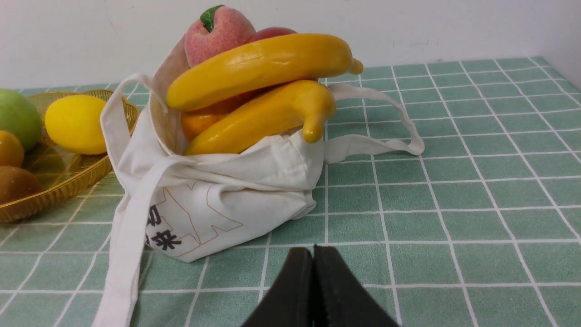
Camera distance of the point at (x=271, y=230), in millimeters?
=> 360 millimeters
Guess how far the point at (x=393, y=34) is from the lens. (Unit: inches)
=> 23.7 inches
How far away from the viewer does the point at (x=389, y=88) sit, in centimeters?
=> 57.1 centimeters
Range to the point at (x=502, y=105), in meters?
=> 0.518 meters
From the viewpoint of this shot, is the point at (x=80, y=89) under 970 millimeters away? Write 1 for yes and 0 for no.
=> 1
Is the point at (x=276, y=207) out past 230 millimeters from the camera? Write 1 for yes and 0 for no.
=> 1
